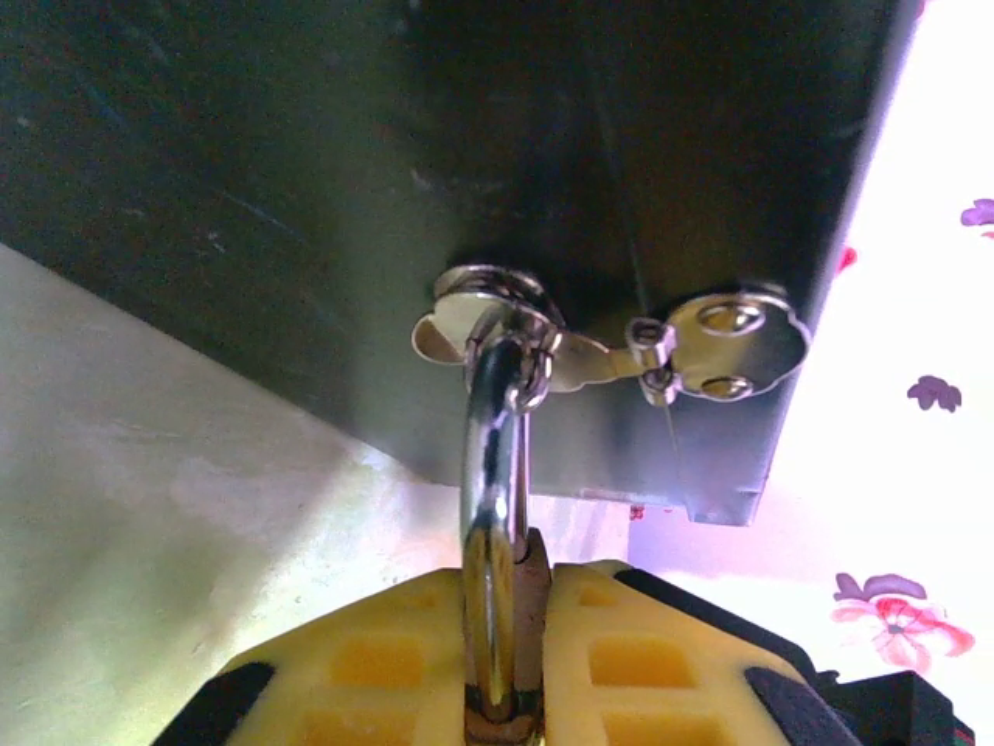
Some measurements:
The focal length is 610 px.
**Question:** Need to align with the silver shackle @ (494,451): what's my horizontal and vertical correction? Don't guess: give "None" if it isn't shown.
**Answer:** 0.001 meters left and 0.033 meters up

